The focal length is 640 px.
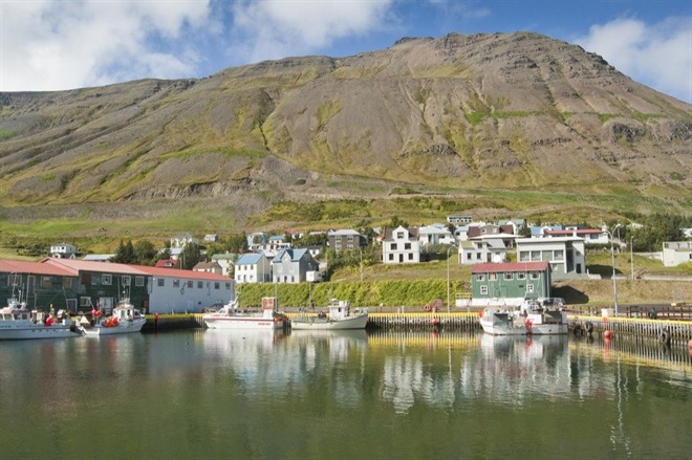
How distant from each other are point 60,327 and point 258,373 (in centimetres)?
3346

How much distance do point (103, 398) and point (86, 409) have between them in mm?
2416

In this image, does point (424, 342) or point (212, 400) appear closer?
point (212, 400)

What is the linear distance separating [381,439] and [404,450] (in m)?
1.57

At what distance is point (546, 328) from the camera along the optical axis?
204ft

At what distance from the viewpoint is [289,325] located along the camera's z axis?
74.8 metres

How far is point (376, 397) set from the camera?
31.5m

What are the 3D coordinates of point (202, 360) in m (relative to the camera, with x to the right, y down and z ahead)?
(-10.38, 9.51, 46.12)

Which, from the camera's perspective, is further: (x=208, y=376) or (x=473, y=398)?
(x=208, y=376)

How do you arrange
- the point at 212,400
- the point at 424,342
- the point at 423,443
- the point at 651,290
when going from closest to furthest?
the point at 423,443 < the point at 212,400 < the point at 424,342 < the point at 651,290

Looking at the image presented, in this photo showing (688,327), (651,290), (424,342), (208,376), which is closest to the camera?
(208,376)

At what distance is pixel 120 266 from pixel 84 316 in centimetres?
1170

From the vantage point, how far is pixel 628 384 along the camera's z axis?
34.8m

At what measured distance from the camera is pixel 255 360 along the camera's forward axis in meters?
46.2

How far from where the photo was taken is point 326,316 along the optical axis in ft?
238

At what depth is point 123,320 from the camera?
6925 cm

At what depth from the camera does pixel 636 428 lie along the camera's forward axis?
2538 cm

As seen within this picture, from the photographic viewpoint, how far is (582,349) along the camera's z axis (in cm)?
5044

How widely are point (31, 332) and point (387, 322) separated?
3629cm

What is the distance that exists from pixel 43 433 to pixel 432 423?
15.5 meters

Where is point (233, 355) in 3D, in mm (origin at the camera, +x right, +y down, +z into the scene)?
(-8820, 9845, 49750)

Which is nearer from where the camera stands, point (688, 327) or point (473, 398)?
point (473, 398)

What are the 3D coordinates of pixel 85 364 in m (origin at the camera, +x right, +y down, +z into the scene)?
(-18.16, 9.35, 44.31)
